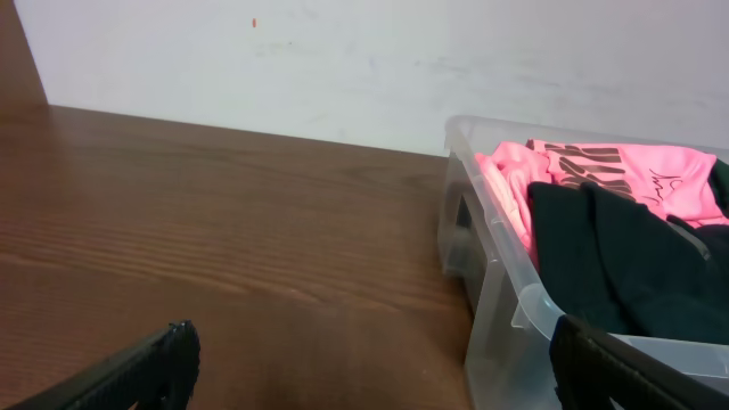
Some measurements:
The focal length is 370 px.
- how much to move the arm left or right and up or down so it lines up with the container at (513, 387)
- right by 3.4in, then down by 4.7in
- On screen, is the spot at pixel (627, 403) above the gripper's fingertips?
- no
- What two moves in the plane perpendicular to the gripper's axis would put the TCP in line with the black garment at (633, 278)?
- right by 6.1in, then down by 2.3in
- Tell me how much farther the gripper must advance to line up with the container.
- about 3.0in
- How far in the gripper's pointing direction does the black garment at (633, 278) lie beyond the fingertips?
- about 4.0in
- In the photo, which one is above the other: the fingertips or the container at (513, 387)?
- the fingertips
